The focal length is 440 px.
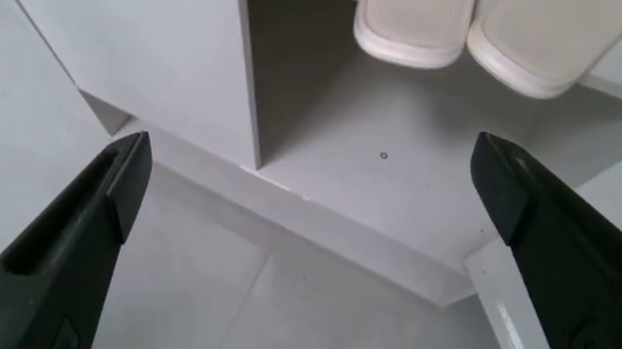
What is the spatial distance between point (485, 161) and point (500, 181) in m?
0.010

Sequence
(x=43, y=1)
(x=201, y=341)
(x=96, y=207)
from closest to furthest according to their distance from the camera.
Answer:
(x=96, y=207), (x=43, y=1), (x=201, y=341)

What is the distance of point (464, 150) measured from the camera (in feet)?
1.754

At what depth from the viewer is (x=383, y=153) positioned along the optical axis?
534mm

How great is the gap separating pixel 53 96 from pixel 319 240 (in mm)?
517

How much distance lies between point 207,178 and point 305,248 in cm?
18.2

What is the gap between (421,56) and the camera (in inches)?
11.31

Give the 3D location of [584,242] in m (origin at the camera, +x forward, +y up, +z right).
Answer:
(0.086, -0.013, 0.052)

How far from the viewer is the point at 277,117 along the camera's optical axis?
549mm

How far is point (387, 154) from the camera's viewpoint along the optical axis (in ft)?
1.749

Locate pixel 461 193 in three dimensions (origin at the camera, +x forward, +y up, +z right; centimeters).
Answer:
(51.4, -2.1, 17.4)

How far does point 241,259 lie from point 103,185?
0.553m

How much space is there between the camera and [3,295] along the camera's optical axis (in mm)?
69

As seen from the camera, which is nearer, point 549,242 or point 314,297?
point 549,242

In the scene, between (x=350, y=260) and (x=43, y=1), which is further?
(x=350, y=260)

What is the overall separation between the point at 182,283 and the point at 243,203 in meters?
0.145

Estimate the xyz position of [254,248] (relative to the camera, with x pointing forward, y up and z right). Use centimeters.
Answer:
(63.9, -11.0, -8.4)

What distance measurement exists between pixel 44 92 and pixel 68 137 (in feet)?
0.347

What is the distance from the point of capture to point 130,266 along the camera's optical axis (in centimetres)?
62.3

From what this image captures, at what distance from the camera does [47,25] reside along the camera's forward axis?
446mm

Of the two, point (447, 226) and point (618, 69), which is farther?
point (447, 226)

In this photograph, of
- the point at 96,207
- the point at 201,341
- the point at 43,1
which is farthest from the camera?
the point at 201,341

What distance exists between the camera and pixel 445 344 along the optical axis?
0.600 meters
